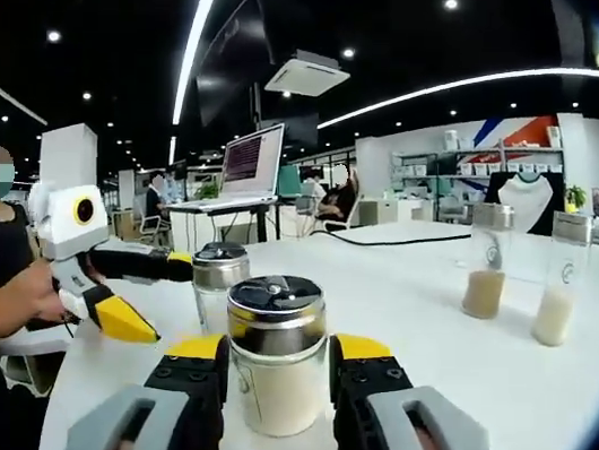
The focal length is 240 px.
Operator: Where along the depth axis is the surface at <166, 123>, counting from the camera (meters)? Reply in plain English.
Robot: Relative to the camera, the surface at <166, 123> sits at a depth of 4.446 m.
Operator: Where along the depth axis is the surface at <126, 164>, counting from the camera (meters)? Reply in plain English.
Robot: Relative to the camera, the surface at <126, 164> sits at a depth of 4.930 m.
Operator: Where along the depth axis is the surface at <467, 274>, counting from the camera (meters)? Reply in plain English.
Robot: Relative to the camera, the surface at <467, 274> sits at a depth of 0.319 m.
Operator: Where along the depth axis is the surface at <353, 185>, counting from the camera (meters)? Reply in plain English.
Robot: Relative to the camera, the surface at <353, 185> sits at a depth of 2.620 m.
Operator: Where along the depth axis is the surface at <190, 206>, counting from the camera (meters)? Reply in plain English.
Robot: Relative to the camera, the surface at <190, 206> sits at a depth of 0.584 m.
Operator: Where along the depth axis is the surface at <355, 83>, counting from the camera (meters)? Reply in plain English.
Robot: Relative to the camera, the surface at <355, 83> sits at a depth of 3.664 m.
